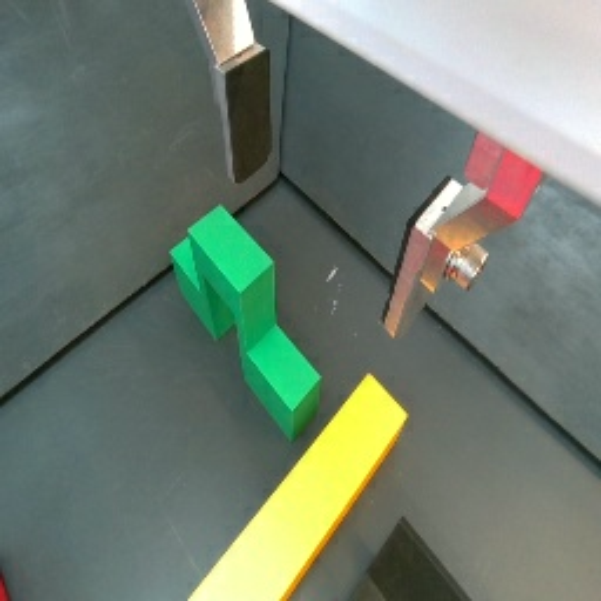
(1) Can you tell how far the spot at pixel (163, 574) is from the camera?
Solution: 25.2 cm
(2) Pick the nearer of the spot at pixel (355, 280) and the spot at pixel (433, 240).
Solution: The spot at pixel (433, 240)
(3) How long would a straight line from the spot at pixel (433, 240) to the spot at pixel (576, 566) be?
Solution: 26.2 cm
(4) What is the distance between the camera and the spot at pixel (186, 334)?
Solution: 34.3 cm
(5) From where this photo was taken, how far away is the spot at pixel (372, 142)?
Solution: 36.4 cm
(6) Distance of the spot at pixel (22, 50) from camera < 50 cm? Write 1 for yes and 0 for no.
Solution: 1
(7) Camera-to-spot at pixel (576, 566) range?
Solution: 25.7 cm
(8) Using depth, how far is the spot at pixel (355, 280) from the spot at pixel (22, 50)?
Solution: 32.4 cm
